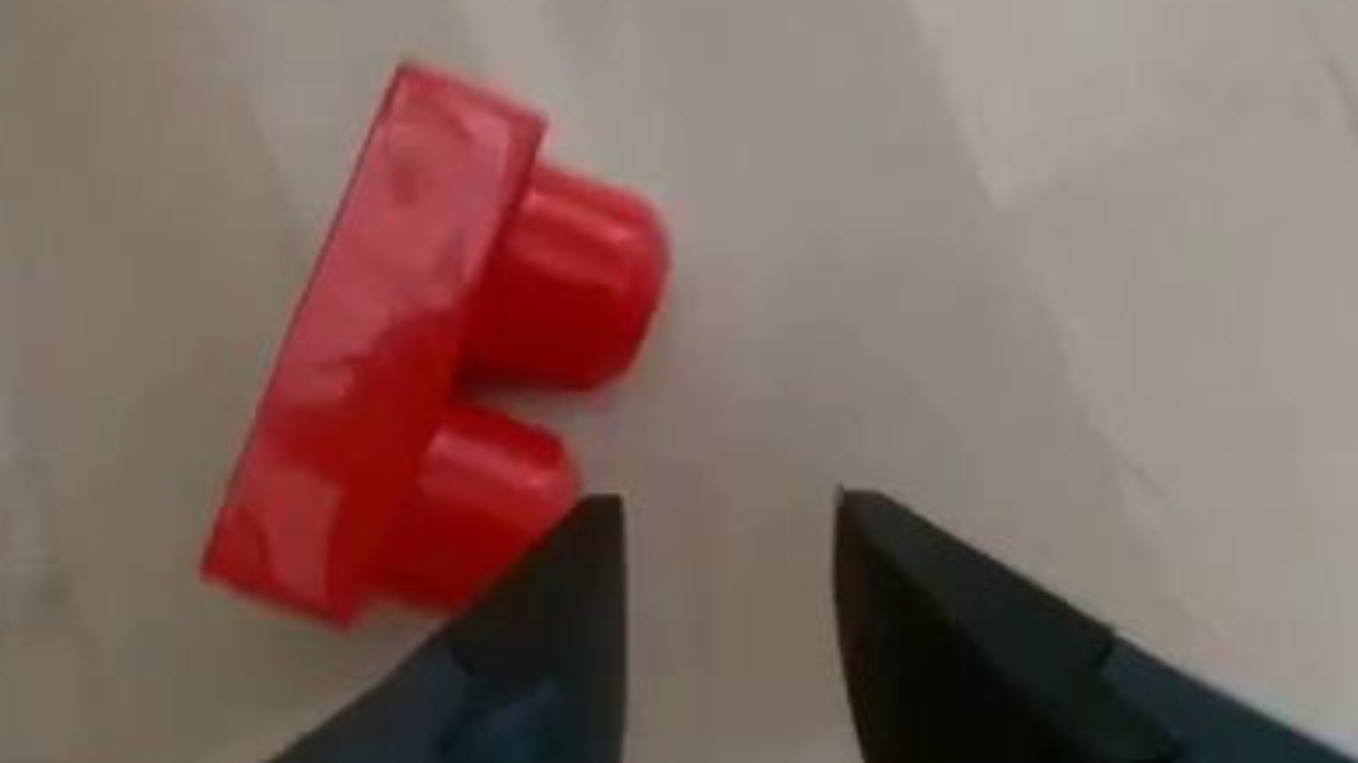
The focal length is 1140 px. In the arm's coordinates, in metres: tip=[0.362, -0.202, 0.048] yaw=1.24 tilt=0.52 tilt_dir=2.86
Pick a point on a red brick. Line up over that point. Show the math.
Red brick: pixel (418, 348)
Going straight down, the gripper lands at: (683, 546)
Error right in the image ≈ -0.031 m
Error up in the image ≈ 0.022 m
Image right, in the arm's axes = (cos(yaw), sin(yaw)) = (cos(1.24), sin(1.24)) = (0.325, 0.946)
Image up, in the arm's axes = (-sin(yaw), cos(yaw)) = (-0.946, 0.325)
Move = error right · image right + error up · image up = -0.031 · (0.325, 0.946) + 0.022 · (-0.946, 0.325) = (-0.031, -0.022) m
Goal = tip + move = (0.362, -0.202) + (-0.031, -0.022) = (0.331, -0.224) m
Distance to move = √((-0.031)² + (-0.022)²) = 0.038 m
Already lined up (within 0.02 m)? 0.038 ≥ 0.02, so no
